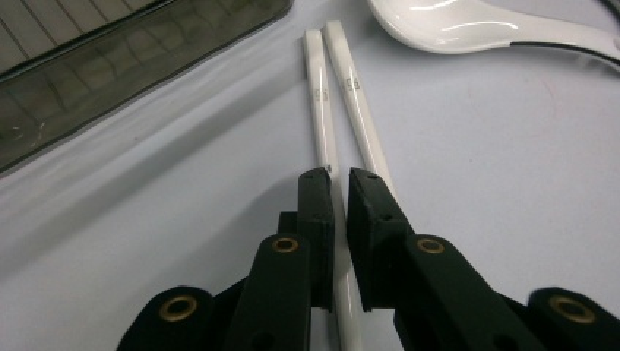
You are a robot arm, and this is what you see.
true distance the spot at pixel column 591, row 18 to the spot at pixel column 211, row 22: 7.2 inches
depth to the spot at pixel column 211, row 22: 4.5 inches
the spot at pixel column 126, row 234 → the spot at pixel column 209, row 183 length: 1.2 inches
